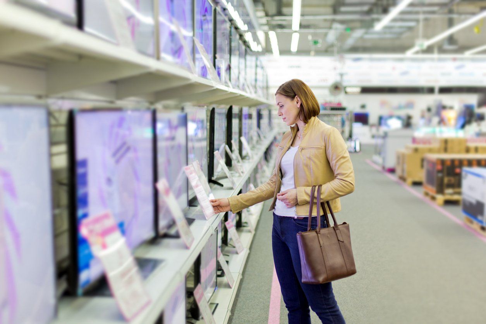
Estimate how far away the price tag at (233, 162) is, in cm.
329.3
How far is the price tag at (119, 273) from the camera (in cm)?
95.7
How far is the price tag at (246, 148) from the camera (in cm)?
411.3
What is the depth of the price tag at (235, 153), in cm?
366.4
